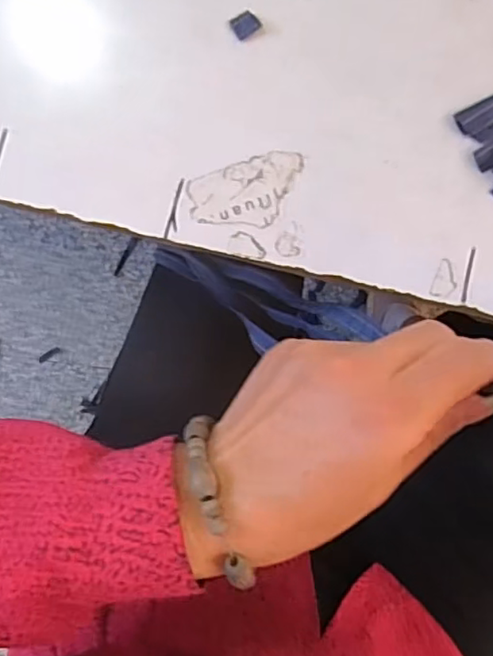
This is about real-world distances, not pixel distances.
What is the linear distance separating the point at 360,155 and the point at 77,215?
0.141 meters

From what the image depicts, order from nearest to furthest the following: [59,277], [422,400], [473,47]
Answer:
1. [422,400]
2. [473,47]
3. [59,277]

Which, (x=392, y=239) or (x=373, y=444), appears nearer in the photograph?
(x=373, y=444)

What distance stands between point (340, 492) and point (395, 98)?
0.187 metres

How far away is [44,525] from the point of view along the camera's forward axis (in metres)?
0.231

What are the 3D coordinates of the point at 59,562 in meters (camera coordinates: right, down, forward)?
(-0.066, 0.083, 0.226)

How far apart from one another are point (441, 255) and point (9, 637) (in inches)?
9.46

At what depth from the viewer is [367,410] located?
8.33 inches

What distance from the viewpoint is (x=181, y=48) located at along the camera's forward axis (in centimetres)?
29.6

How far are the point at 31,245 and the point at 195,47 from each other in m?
0.862

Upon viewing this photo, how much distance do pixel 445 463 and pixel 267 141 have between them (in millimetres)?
331

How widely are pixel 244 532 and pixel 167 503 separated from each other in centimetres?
3.1

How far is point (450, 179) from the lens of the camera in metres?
0.289

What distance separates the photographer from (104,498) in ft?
0.776

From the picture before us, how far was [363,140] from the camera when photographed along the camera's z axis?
29.2 centimetres

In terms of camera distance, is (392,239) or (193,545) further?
(392,239)

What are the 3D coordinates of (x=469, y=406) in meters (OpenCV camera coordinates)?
(0.087, 0.030, 0.238)

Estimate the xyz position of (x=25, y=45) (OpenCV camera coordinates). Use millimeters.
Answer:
(-110, -140, 300)

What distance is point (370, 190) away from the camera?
0.960ft

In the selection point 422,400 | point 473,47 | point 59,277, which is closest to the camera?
point 422,400

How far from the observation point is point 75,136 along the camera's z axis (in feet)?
0.988

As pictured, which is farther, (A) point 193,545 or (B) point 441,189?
(B) point 441,189

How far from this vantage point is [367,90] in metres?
0.291
